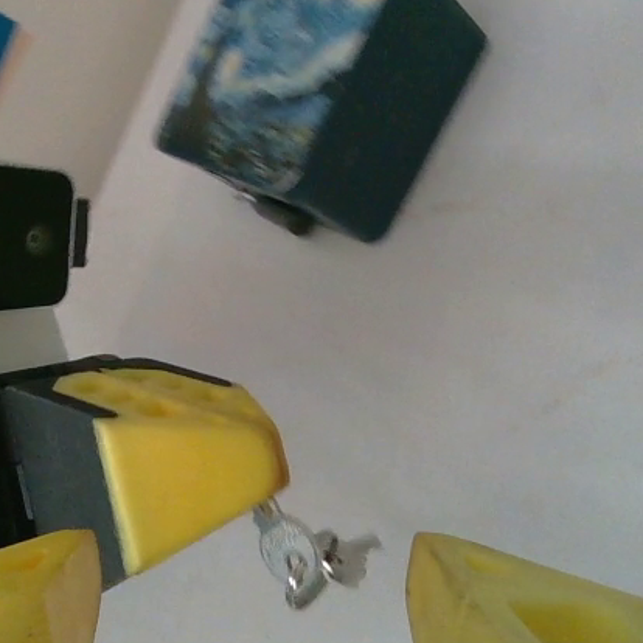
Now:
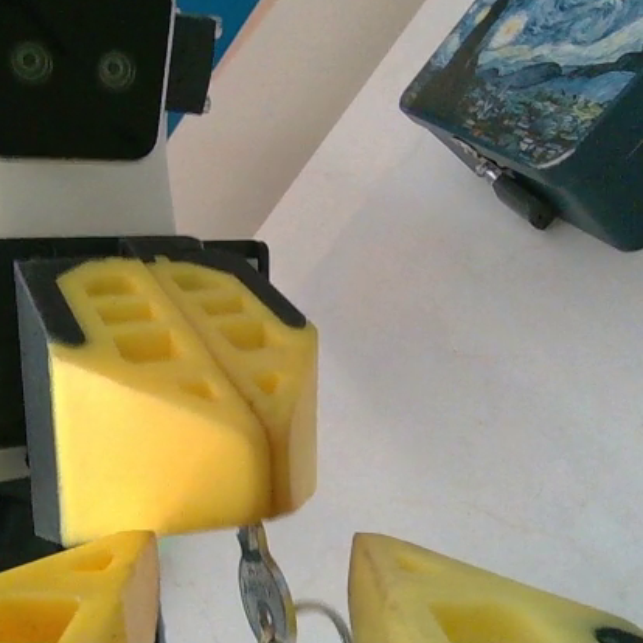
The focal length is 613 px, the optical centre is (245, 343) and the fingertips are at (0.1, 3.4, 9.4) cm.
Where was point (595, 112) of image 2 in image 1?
[309, 136]
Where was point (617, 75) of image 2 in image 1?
[318, 101]
